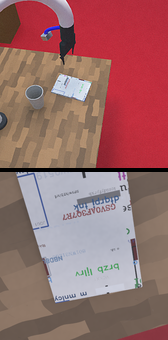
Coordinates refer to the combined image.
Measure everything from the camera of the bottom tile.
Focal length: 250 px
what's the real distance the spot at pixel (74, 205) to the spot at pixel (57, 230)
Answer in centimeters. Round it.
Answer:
4 cm.
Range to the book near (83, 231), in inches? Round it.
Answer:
12 in.
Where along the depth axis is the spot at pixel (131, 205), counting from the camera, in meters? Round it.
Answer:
0.29 m.
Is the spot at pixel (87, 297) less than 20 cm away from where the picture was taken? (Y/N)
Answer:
N.
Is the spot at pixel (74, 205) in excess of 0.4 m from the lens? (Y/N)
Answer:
N.
